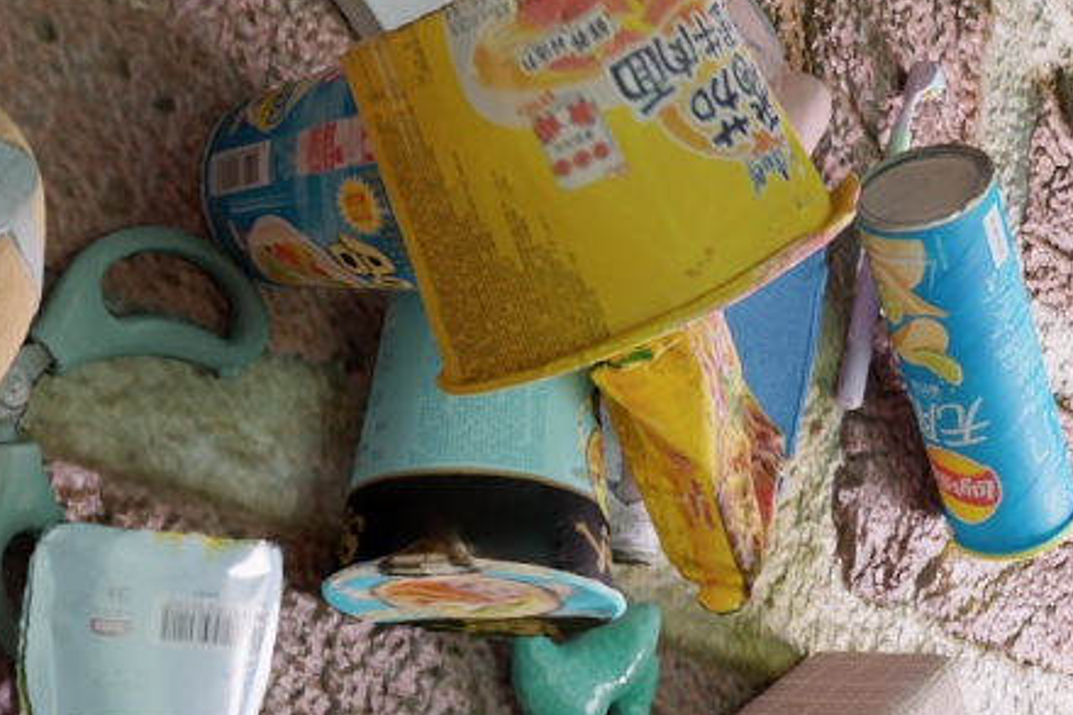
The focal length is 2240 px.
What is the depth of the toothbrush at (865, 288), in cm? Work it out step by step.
Edge pixels: (930, 60), (840, 411)
Real span across the view ≈ 18.1 cm
Apparent span = √((930 - 840)² + (411 - 60)²) = 362 px
Depth = focal length · real span / apparent span = 2240 · 18.1 / 362 = 112.0 cm
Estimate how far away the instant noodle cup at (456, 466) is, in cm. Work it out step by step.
Edge pixels: (416, 294), (416, 625)
Real span across the view ≈ 12.3 cm
Apparent span = 625 - 294 = 331 px
Depth = focal length · real span / apparent span = 2240 · 12.3 / 331 = 83.2 cm
